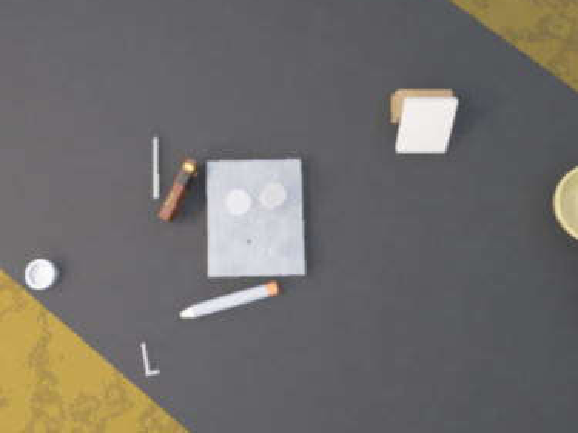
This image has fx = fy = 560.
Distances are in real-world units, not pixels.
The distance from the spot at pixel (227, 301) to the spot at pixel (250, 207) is 11.9cm.
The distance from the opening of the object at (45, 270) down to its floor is 1.3cm.
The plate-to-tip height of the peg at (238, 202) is 0.6cm.
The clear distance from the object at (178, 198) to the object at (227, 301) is 10.6cm.
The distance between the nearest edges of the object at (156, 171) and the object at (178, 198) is 1.7cm.
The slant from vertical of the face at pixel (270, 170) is 90°.
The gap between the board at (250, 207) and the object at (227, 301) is 0.8cm.
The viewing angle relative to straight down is 6°.
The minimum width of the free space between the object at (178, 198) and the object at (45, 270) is 14.8cm.
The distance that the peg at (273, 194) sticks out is 2.5cm.
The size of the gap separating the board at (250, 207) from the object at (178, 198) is 1.1cm.
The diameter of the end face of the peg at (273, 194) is 3.1cm.
